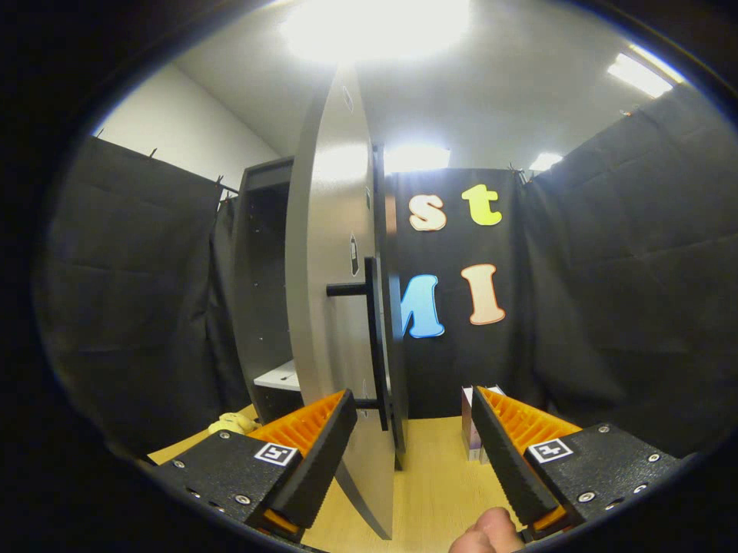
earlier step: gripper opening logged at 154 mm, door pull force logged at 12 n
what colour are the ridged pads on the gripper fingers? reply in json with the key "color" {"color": "orange"}
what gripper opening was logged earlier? the gripper opening was logged at 154 mm.
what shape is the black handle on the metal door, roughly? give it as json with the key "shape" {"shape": "long straight bar"}
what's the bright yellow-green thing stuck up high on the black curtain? it's a cutout of the letter t.
Roughly how far is the white shelf located at (280,376) from the dark cabinet located at (264,292) in the actual scene? roughly 26.6 cm
Going by depth from the camera, is the dark cabinet located at (264,292) the nearer one relative to the point at (446,197)? yes
